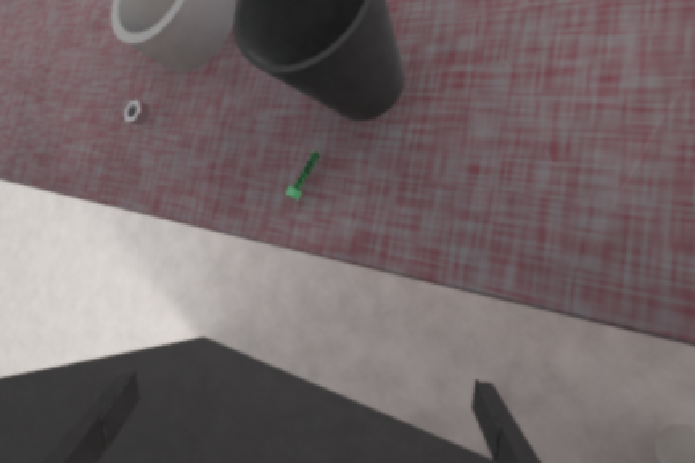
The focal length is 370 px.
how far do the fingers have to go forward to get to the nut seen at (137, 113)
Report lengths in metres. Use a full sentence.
In the gripper's forward direction, the gap from the tips to the nut seen at (137, 113) measures 0.237m.
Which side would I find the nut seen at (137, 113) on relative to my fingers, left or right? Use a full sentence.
Relative to the gripper, the nut seen at (137, 113) is on the left.
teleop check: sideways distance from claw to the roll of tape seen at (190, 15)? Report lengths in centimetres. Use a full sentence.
With respect to the gripper tips, the lateral displacement of the roll of tape seen at (190, 15) is 10.3cm to the left.
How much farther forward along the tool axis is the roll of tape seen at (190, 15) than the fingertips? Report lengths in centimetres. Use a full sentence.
The approach depth from the fingertips to the roll of tape seen at (190, 15) is about 20.8cm.
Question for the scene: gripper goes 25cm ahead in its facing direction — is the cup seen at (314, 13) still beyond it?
No.
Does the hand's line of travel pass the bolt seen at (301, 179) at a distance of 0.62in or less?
No.
